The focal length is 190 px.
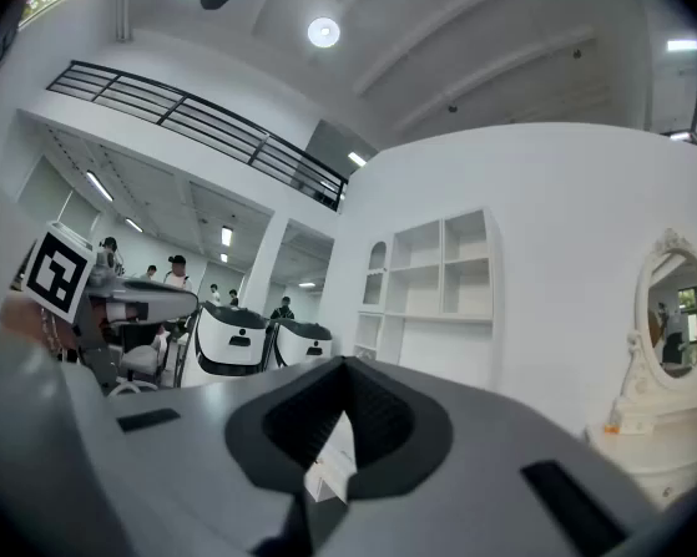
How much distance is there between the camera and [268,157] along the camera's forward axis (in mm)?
2483

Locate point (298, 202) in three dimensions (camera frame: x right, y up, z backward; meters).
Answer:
(-0.721, 1.090, -2.519)

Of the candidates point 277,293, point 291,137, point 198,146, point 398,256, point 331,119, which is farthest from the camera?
point 277,293

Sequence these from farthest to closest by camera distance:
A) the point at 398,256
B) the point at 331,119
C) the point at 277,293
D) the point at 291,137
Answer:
the point at 277,293, the point at 331,119, the point at 291,137, the point at 398,256

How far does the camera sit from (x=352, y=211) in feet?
8.819

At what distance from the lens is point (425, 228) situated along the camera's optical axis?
1.274 metres

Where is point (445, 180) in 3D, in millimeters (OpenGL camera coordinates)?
(899, 895, -1477)

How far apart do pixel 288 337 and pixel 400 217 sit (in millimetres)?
1589

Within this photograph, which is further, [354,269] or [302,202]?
[302,202]

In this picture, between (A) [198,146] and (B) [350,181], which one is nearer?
(A) [198,146]

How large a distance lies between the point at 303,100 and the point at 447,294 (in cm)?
475.3

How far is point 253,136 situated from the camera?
2.253 metres

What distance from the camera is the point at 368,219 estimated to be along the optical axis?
2264 millimetres

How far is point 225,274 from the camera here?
243.48 inches

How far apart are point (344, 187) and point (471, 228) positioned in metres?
2.756

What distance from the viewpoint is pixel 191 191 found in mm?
2388

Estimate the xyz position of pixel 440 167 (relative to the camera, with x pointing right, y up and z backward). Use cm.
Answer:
(91.3, 107.9, -155.4)

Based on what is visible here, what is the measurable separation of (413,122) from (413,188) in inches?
149.89

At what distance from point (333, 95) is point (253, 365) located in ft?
16.964

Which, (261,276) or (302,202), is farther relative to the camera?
(302,202)

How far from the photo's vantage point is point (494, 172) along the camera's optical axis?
3.618 feet

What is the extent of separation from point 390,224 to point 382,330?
115.4cm

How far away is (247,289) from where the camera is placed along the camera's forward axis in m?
2.036
